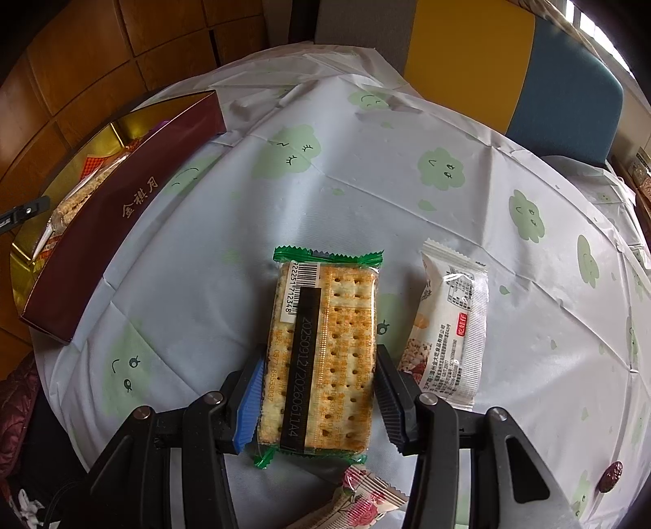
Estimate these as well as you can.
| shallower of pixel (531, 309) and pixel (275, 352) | pixel (275, 352) |
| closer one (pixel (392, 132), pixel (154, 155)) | pixel (154, 155) |
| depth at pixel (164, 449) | 6.0 cm |
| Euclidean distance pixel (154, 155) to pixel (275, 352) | 18.4 cm |
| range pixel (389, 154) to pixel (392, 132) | 4.1 cm |
